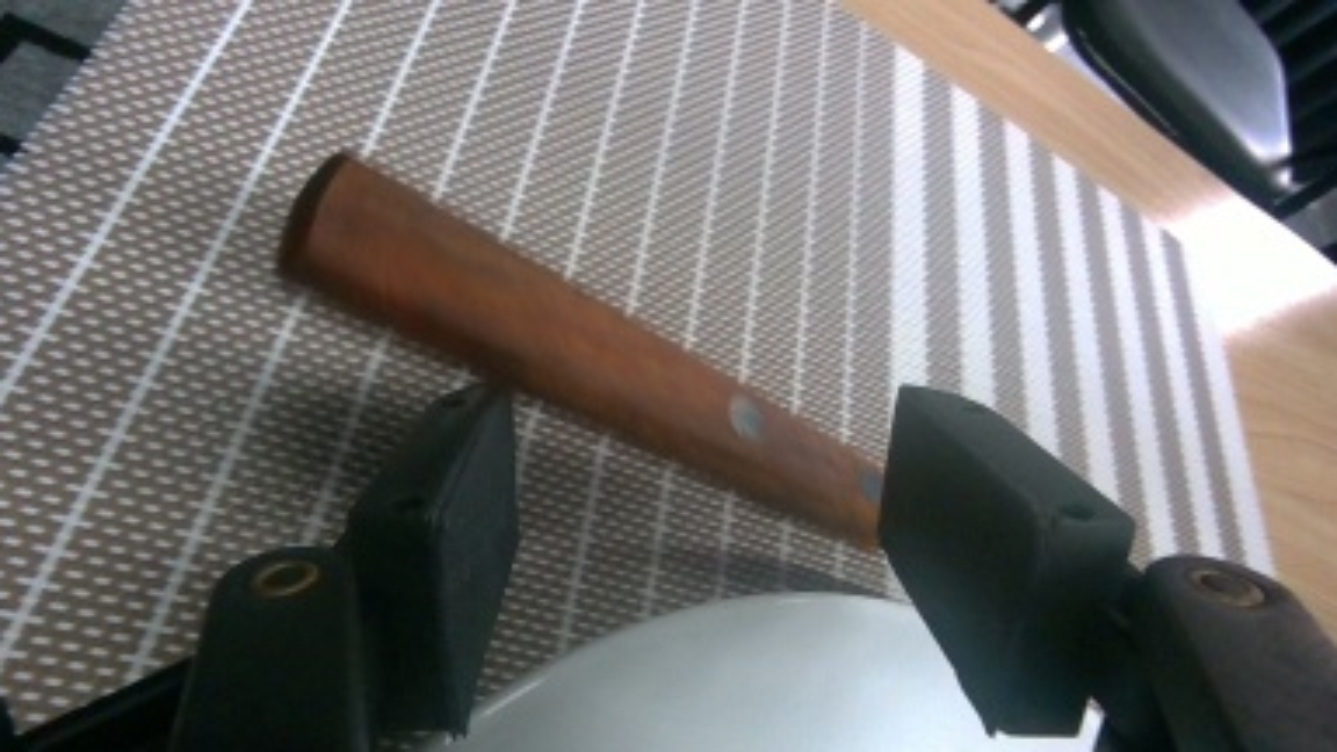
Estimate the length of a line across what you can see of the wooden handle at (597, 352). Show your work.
Real size ≈ 1.7 cm
Edge pixels: (568, 405), (619, 314)
Apparent size = √((619 - 568)² + (405 - 314)²) = 104 px
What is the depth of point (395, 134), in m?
0.128
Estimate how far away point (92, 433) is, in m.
0.093
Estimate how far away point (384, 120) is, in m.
0.128
